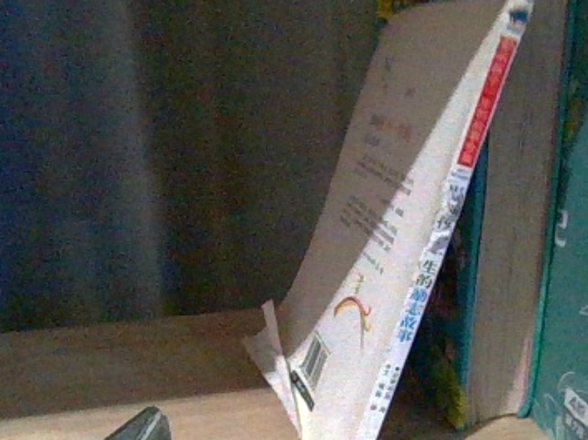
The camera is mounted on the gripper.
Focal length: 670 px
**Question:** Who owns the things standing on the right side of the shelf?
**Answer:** Can't tell from the photo.

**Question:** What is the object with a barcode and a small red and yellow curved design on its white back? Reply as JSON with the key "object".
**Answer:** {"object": "paperback book"}

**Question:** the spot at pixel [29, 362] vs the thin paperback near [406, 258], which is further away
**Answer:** spot at pixel [29, 362]

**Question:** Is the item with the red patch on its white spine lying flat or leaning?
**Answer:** It is leaning at an angle against the things to its right.

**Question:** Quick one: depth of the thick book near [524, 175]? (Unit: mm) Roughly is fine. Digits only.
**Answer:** 283

